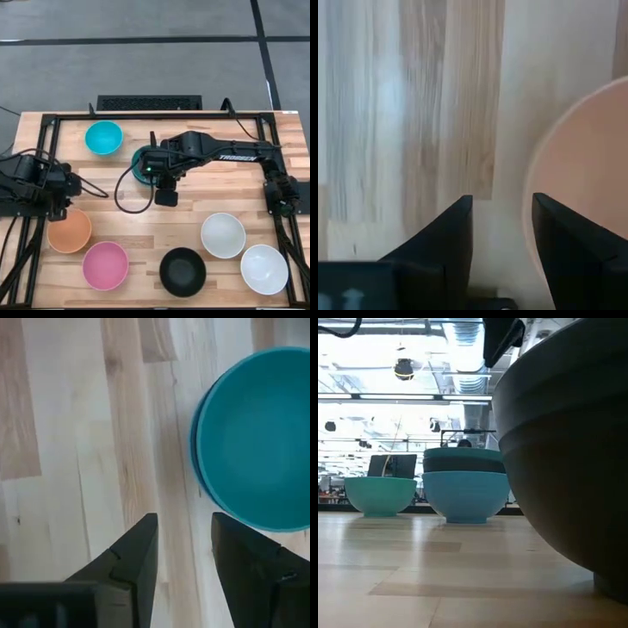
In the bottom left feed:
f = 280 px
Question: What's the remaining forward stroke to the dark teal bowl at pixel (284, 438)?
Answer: Roughly 18.4 cm

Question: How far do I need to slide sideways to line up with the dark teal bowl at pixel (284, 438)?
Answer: 11.9 cm right

